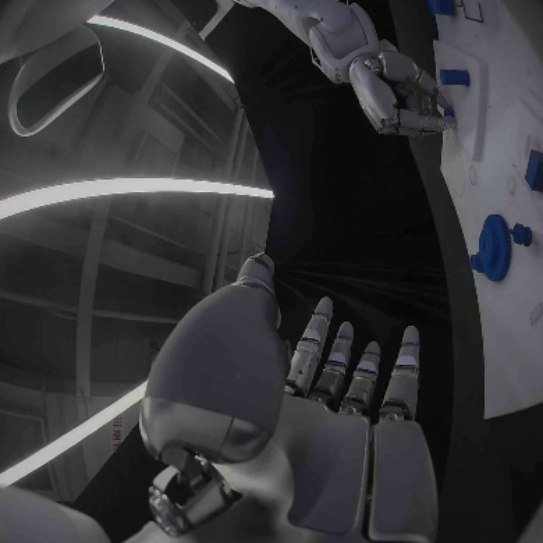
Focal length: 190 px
How far into the scene is pixel column 279, row 107, counting from the camera? Looking through the camera, pixel column 279, row 107 is about 1.26 metres away.
Let me know the depth of pixel column 279, row 166. Pixel column 279, row 166 has a depth from the camera of 1.59 metres.
Need to know how much deeper pixel column 308, row 283 is than pixel column 343, row 304. Behind pixel column 343, row 304, at a greater camera distance, sits pixel column 308, row 283, by 0.28 metres.
For this image, determine the depth of pixel column 281, row 91. In this image, the depth of pixel column 281, row 91 is roughly 1.17 metres.
How far are pixel column 343, row 304 and pixel column 308, row 283 from each other? Pixel column 343, row 304 and pixel column 308, row 283 are 0.34 metres apart.
